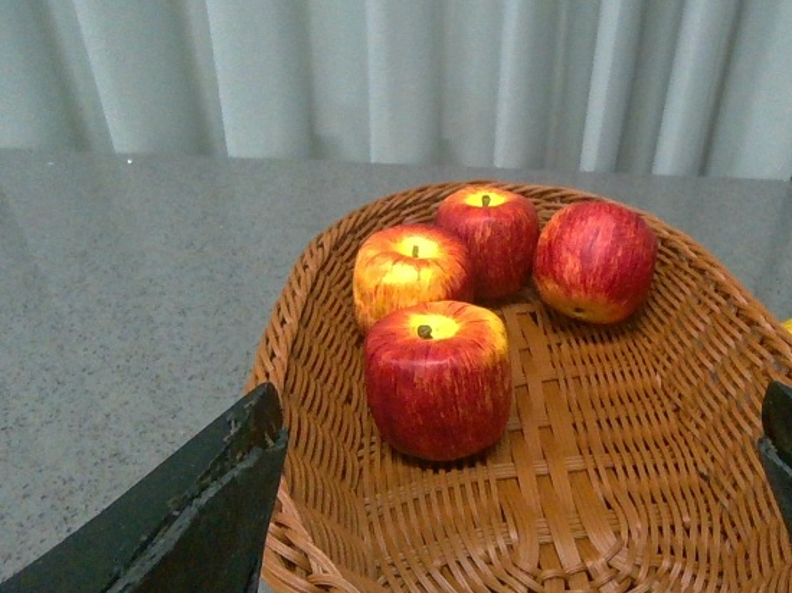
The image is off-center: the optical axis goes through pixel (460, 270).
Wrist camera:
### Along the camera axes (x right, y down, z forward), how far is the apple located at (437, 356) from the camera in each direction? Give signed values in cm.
(-1.0, 3.5, 23.6)

